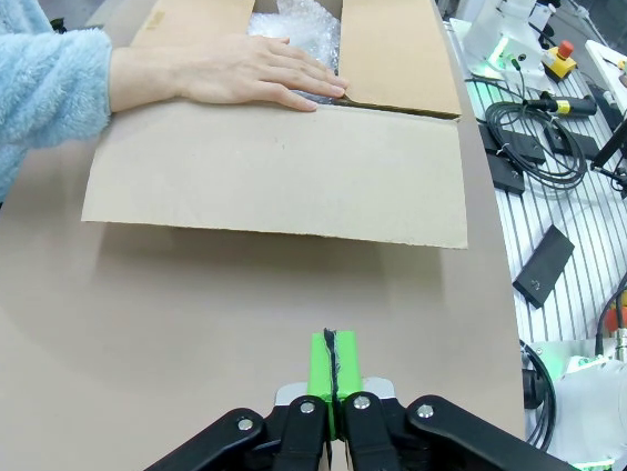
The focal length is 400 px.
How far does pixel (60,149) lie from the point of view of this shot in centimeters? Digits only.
43.0
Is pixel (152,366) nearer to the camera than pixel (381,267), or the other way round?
pixel (152,366)
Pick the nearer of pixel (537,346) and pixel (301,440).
pixel (301,440)
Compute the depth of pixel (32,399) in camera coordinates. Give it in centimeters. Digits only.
29.2
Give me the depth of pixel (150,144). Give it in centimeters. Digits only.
32.5
